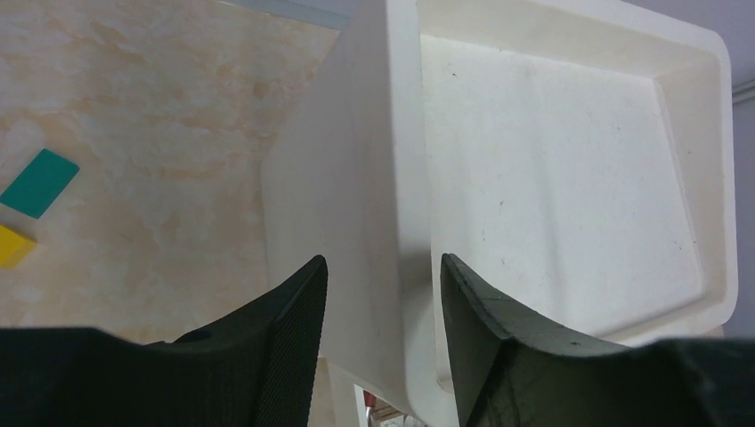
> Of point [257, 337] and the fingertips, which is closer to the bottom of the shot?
point [257, 337]
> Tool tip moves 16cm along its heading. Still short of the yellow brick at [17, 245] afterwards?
no
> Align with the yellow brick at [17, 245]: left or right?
left
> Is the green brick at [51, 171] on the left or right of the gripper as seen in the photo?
left
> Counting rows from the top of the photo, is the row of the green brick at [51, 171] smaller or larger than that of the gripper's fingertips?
smaller
